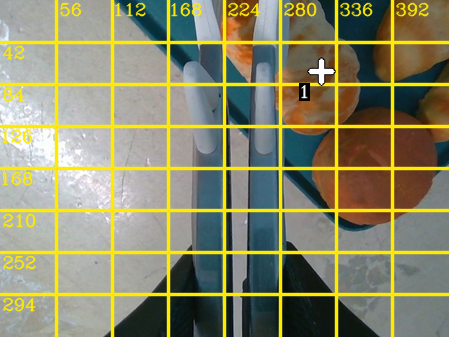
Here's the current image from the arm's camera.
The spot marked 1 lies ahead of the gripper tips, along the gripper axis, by 9 centimetres.
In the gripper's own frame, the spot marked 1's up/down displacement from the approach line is 4 centimetres up.
